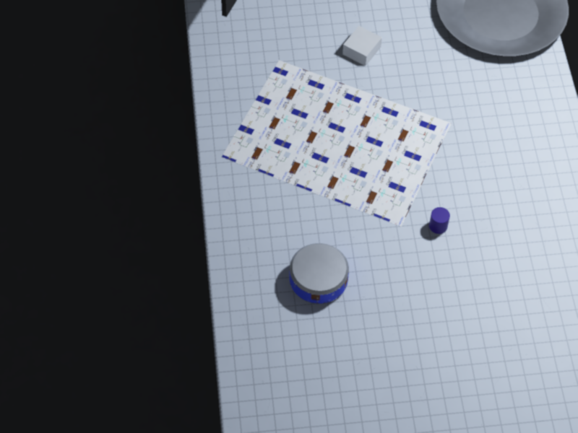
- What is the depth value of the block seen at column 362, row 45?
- 2.11 m
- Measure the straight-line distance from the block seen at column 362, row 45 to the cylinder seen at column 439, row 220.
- 0.35 m
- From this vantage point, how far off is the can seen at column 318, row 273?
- 1.88 m
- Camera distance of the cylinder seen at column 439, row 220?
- 1.93 m
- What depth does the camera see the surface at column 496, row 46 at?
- 2.13 m
